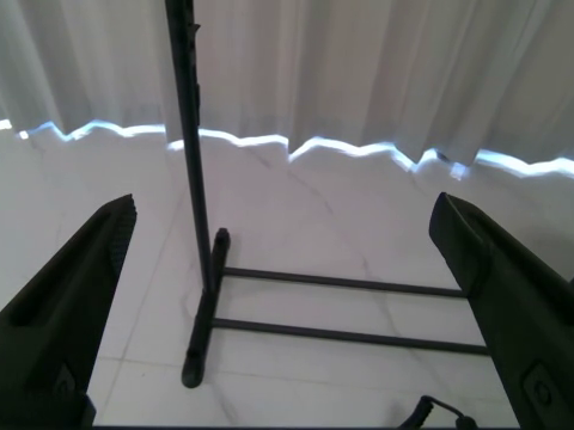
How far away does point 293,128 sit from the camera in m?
1.266

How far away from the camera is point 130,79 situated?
3.973ft

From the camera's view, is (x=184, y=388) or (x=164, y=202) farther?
(x=164, y=202)

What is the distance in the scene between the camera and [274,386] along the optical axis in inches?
30.12

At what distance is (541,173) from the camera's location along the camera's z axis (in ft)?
4.479

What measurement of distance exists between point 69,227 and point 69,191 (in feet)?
0.531

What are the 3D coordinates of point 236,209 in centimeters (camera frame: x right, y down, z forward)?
(-14.9, -1.5, 112.1)

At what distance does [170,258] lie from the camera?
38.22 inches

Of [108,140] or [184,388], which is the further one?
[108,140]

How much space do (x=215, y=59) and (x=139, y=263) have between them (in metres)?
0.661

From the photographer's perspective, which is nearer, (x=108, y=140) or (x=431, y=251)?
(x=431, y=251)

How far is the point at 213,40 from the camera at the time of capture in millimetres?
1132

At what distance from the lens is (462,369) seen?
2.729 feet

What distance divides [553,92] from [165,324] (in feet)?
4.119

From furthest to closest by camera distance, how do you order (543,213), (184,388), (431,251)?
(543,213), (431,251), (184,388)

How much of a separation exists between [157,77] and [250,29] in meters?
0.332

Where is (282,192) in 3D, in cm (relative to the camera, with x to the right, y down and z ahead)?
(-1.5, -6.7, 119.2)

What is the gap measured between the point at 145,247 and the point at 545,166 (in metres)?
1.314

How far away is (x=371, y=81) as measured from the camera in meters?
1.191

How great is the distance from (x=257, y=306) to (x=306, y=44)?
747mm

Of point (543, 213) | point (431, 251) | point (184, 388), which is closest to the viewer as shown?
point (184, 388)

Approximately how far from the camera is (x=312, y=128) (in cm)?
131.6

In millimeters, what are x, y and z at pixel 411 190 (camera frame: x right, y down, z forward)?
(389, -76, 1252)
